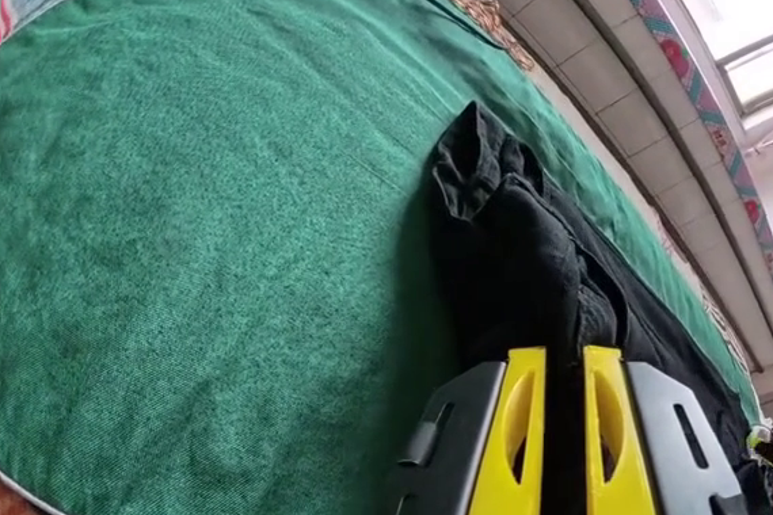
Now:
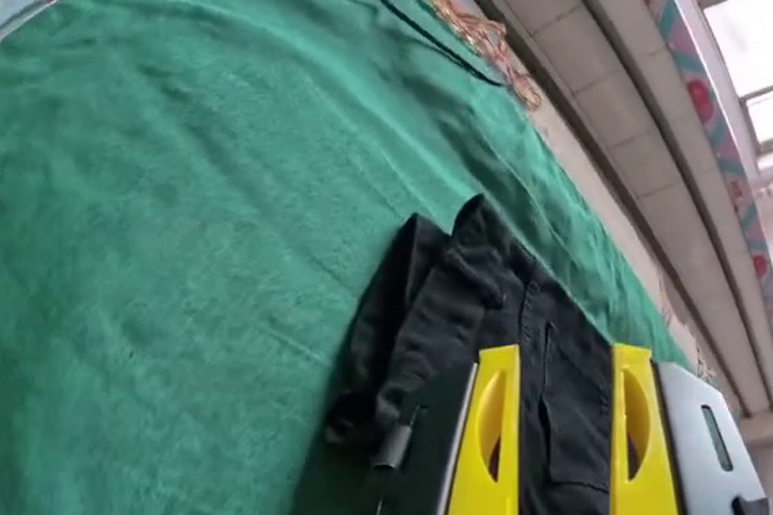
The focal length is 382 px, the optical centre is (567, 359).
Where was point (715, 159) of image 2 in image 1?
[696, 111]
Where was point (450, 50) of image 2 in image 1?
[461, 20]
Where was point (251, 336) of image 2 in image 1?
[359, 170]
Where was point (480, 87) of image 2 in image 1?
[487, 48]
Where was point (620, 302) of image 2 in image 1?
[622, 222]
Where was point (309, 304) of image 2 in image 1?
[396, 161]
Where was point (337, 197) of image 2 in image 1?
[403, 105]
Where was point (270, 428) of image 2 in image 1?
[374, 224]
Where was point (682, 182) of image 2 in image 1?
[668, 137]
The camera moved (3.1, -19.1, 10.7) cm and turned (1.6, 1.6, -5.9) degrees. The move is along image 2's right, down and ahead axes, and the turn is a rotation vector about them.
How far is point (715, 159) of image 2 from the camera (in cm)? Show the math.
In image 1: (696, 111)
Lens distortion: too large to triangulate
Depth ≈ 159.5 cm
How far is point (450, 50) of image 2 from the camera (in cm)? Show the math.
In image 1: (461, 20)
Lens distortion: too large to triangulate
Depth ≈ 49.7 cm
